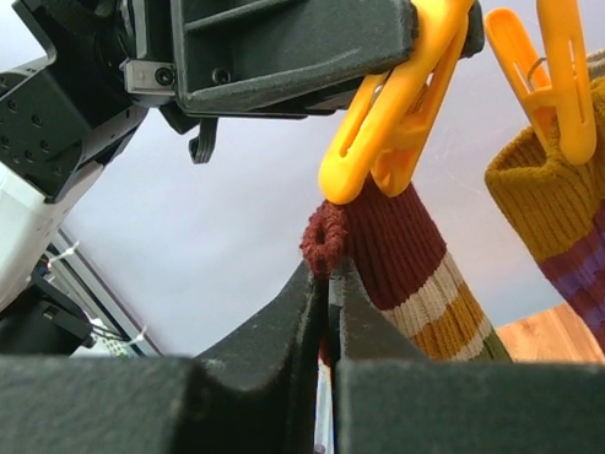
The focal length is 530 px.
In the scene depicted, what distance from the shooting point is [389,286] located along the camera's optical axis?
0.15m

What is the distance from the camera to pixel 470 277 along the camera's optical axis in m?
0.70

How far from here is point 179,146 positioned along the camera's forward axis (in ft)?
2.20

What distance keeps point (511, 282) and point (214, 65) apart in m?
0.64

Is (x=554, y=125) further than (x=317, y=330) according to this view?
Yes

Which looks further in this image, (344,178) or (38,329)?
(38,329)

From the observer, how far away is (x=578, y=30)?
133 mm

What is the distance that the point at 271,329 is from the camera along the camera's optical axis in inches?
3.69

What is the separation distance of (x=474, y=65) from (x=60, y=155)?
465mm

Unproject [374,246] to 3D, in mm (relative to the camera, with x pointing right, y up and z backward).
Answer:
(21, -5, -148)

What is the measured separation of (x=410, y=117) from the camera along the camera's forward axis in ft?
0.41

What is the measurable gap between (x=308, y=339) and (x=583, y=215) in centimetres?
11.4

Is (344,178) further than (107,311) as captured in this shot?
No

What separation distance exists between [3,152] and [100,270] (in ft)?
1.67

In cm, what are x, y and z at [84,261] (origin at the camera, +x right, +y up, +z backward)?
(-29.7, -4.7, -75.5)

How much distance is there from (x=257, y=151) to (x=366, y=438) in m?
0.64

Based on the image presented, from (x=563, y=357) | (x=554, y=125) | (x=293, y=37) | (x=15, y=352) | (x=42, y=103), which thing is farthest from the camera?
(x=563, y=357)

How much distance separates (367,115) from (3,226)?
288mm

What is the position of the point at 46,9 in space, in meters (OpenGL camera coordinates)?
(-0.108, 0.092, -0.227)

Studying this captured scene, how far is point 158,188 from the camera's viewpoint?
0.70 m

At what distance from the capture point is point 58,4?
22.5cm

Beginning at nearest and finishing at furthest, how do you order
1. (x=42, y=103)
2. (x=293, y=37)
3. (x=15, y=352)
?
(x=293, y=37) < (x=42, y=103) < (x=15, y=352)

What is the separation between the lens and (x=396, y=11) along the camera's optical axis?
0.10 meters
